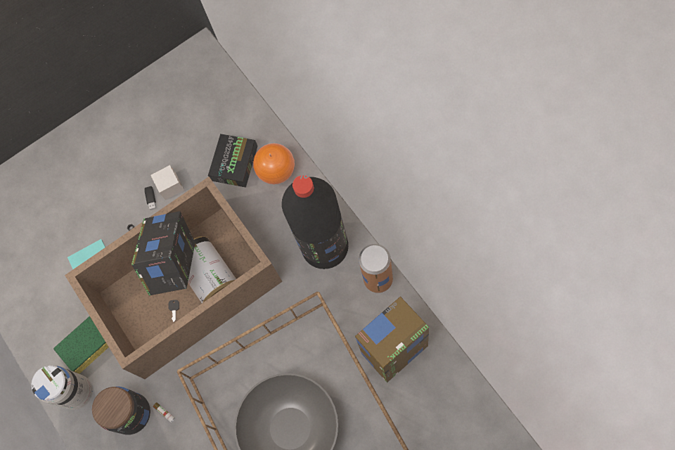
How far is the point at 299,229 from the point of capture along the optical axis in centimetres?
131.3

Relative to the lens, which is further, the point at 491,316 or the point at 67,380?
the point at 491,316

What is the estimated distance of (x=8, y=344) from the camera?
1.531 meters

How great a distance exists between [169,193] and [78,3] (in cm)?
37.5

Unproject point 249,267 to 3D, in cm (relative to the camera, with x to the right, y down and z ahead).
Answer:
(-16.2, 7.8, 153.2)

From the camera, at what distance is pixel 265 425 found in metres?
1.436

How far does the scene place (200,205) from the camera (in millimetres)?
1511

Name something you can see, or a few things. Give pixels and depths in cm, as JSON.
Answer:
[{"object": "bottle", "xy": [316, 221], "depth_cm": 129.3}, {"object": "box", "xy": [233, 160], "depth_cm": 157.6}]

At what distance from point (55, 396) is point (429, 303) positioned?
3.422 feet

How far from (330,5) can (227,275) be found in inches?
48.67

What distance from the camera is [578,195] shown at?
2191 mm

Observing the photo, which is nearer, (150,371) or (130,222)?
(150,371)

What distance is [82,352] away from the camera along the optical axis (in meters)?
1.479

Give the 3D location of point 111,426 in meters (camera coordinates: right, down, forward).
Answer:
(-0.371, 0.330, 1.365)

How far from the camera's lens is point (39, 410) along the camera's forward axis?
6.395ft

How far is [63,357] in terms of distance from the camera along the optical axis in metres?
1.479

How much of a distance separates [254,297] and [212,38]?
0.560m
